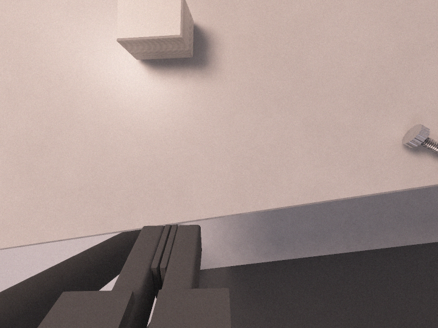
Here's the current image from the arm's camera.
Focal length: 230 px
### Estimate the distance from the camera to the spot at pixel [322, 316]. I need it in inches. Answer in a sentence.
The distance from the camera to the spot at pixel [322, 316] is 21 inches.

### From the camera, how far is the spot at pixel [303, 308] (inches)? Answer in a sentence.
By my estimate, the spot at pixel [303, 308] is 23 inches from the camera.

### Guess how far the spot at pixel [100, 205] is from the lens. I need it in inches. Answer in a sentence.
The spot at pixel [100, 205] appears at a camera distance of 10 inches.

### I want the one farther from the camera, the block at [155, 28] or the spot at pixel [13, 317]. Answer in a sentence.
Between the block at [155, 28] and the spot at pixel [13, 317], the more distant from the lens is the spot at pixel [13, 317].

### For my depth test, please say which of the spot at pixel [388, 75] and the spot at pixel [74, 234] is the farther object. Answer in a sentence.
In this photo, of the spot at pixel [388, 75] and the spot at pixel [74, 234], the more distant one is the spot at pixel [74, 234].

### How much distance separates the camera from the spot at pixel [3, 77] (inches)? Answer in a sentence.
The camera sees the spot at pixel [3, 77] at a depth of 10 inches.

### Let me check the distance from the spot at pixel [303, 308] to the block at [155, 28]. I need it in inches. Answer in a sentence.
Measured point to point, the spot at pixel [303, 308] and the block at [155, 28] are 26 inches apart.

